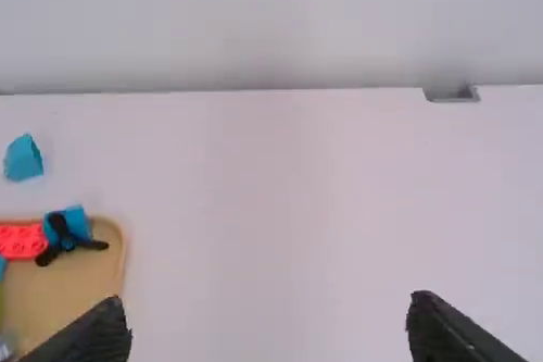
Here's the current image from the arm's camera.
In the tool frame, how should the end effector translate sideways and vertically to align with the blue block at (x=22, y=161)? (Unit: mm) left 238 and down 106
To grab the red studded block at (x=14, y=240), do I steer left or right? left
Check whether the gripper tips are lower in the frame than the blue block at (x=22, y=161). yes
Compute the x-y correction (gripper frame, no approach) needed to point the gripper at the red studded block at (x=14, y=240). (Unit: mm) left 214 and down 143
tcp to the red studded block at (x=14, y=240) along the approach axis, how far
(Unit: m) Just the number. 0.22
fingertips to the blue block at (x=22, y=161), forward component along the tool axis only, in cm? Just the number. 30
